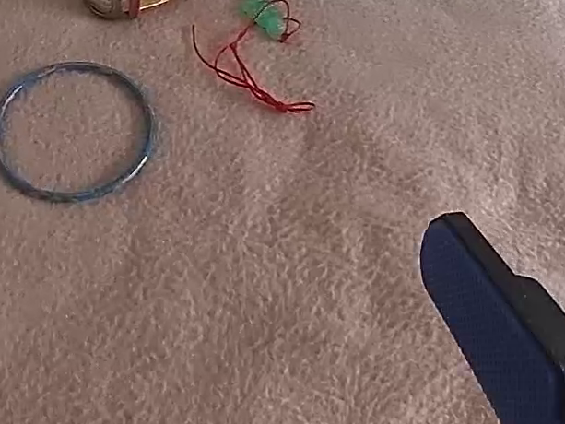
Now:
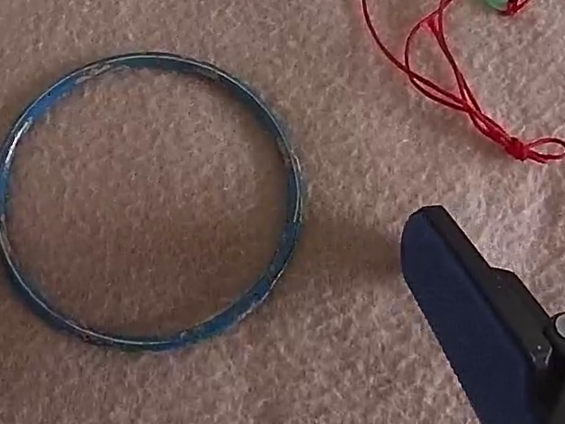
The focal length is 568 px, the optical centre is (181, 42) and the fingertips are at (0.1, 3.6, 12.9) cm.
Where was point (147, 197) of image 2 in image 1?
[74, 129]
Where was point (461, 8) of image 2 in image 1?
[252, 39]
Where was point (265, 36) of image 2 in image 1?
[138, 54]
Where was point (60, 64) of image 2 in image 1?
[29, 69]
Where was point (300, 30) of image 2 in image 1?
[157, 52]
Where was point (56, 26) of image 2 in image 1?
[26, 51]
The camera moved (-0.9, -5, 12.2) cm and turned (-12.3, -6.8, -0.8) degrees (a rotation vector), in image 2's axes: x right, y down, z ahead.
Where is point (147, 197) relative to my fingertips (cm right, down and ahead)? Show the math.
In image 1: (74, 129)
Lens distortion: small
With the camera's turn undone = (74, 129) rotated by (12.3, 6.8, 0.8) degrees = (143, 5)
Shift in y = 5 - 197 = -192 px
Pixels from centre = 5 - 42 = -37 px
Depth = (focal length * move down - pixels from centre * move ahead) / shift = (568 * (-5) - (-37) * 12.2) / (-192) = (-2840 - (-451.4)) / (-192) = -2388.6 / (-192) = 12.4 cm
Right of the camera = (x - centre x) * depth / focal length = (147 - 181) * 12.4 / 568 = -0.7 cm
Down from the camera = (y - centre y) * depth / focal length = (197 - 42) * 12.4 / 568 = 3.4 cm
From the fingertips = (right, down, depth) - fingertips = (-0.7, 3.4, 12.4) - (0.1, 3.6, 12.9) = (-0.8, -0.2, -0.5) cm
Would the fingertips close on that exact spot? yes
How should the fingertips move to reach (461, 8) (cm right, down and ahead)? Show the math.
In image 1: (252, 39)
Lens distortion: too large to triangulate
Estimated depth ≈ 14.3 cm
Right of the camera ≈ 7.7 cm
Down from the camera ≈ -0.9 cm
From the fingertips = (right, down, depth) - fingertips = (7.7, -0.9, 14.3) - (0.1, 3.6, 12.9) = (7.6, -4.5, 1.4) cm
Would the fingertips close on that exact spot? no
